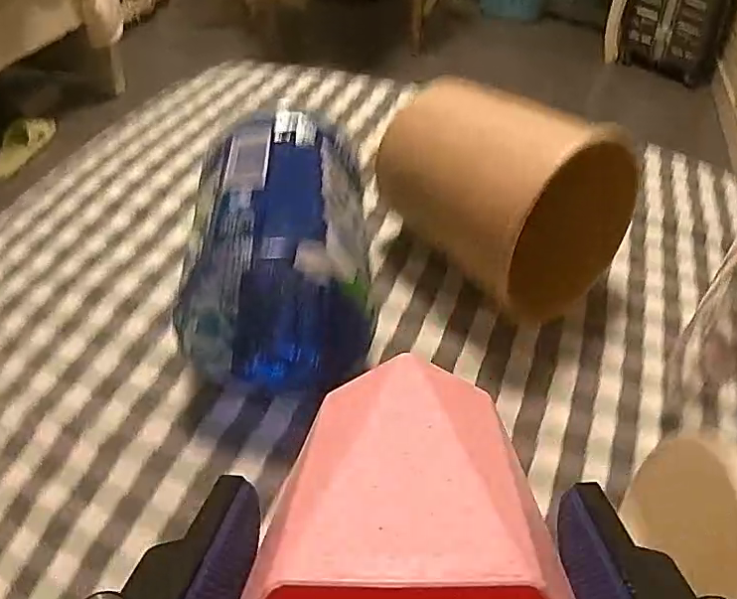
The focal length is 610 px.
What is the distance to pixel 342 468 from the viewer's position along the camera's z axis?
0.10 metres

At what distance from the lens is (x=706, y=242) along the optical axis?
311mm

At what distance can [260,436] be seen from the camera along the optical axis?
0.21 metres

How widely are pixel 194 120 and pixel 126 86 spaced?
1.45m

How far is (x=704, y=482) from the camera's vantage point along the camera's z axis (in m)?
0.14

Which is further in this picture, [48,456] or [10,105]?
[10,105]

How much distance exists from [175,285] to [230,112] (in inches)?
6.73

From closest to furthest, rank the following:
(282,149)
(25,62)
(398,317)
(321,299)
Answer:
(321,299), (282,149), (398,317), (25,62)

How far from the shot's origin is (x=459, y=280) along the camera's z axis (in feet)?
0.90

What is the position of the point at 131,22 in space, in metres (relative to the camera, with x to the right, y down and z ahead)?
(-0.910, -1.056, 2.042)

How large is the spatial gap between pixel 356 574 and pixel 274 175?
6.43 inches

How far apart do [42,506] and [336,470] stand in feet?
0.47

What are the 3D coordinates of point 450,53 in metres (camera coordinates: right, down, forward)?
(0.260, -0.815, 1.895)

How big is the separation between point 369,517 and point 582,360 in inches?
7.02

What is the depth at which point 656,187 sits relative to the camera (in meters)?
0.35

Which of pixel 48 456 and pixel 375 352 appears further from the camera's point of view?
pixel 375 352

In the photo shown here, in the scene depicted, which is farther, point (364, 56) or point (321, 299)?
point (364, 56)

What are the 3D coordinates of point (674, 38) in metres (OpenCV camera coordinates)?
(1.067, -0.947, 1.840)

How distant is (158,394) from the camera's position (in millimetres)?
221

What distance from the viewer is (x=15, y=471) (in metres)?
0.19

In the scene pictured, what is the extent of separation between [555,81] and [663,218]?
5.489 feet

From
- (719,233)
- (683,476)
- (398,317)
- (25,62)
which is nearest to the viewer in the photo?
(683,476)

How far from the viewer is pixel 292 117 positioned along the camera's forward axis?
0.24 meters
